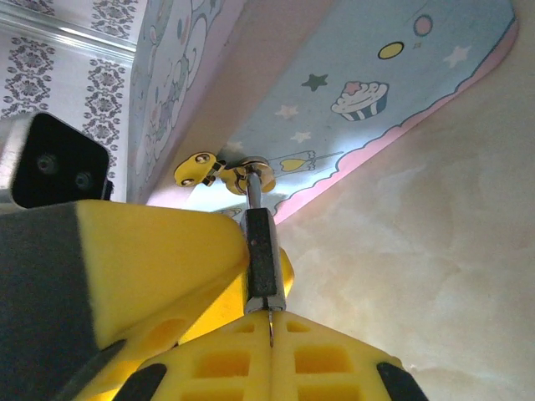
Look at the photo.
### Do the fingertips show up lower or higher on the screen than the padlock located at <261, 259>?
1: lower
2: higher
1: lower

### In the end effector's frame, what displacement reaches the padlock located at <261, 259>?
2 mm to the left / 16 mm up / 11 mm forward.

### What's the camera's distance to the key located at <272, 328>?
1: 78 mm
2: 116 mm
1: 78 mm

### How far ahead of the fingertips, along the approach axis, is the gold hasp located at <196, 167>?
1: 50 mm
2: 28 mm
2: 28 mm

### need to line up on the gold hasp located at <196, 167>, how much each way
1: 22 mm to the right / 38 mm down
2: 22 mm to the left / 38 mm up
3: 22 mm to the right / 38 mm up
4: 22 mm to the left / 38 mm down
2: 22 mm to the left / 38 mm up

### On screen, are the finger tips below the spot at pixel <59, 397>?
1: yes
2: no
2: no

